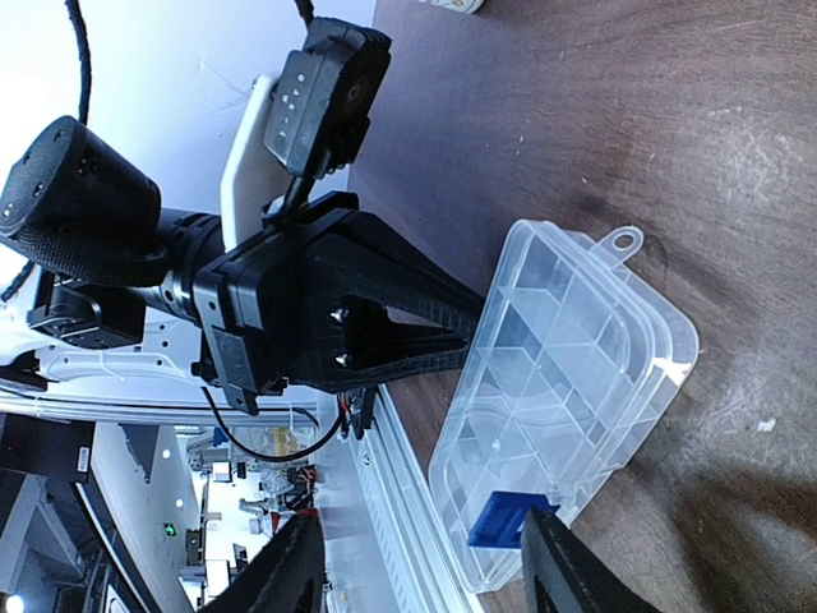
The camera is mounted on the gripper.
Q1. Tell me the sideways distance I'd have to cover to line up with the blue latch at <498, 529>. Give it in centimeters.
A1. Right: 2.1 centimeters

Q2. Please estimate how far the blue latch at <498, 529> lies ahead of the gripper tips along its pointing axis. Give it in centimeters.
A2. 0.9 centimeters

